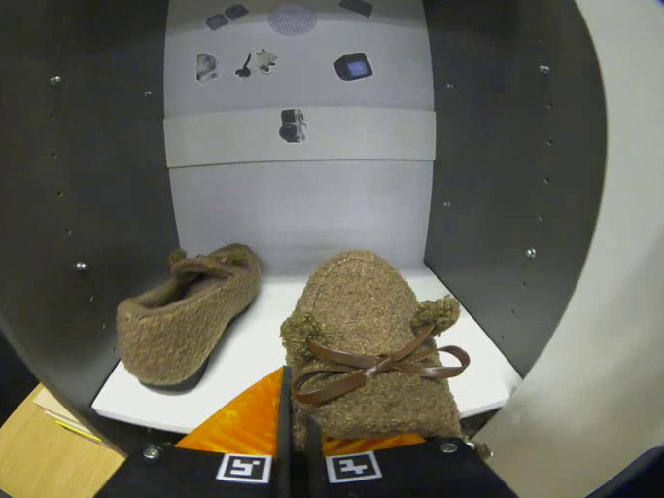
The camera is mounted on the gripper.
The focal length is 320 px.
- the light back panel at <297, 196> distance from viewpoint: 386 millimeters
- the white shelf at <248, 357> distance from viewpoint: 247 millimeters
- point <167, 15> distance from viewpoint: 266 millimeters
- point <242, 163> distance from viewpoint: 363 millimeters
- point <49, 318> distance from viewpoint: 143 millimeters
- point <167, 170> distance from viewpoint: 349 millimeters
